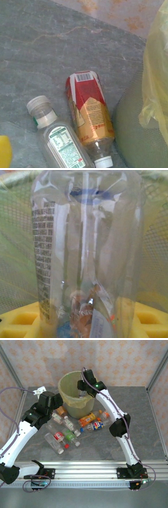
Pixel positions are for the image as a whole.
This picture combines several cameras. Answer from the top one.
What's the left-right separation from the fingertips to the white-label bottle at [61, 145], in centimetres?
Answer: Left: 8.0cm.
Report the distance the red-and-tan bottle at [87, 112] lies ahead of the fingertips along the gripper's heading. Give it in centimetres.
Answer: 22.6cm.
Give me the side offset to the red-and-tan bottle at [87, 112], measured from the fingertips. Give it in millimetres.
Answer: Left: 42mm.
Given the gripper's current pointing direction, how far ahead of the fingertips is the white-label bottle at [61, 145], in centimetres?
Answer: 17.1cm.
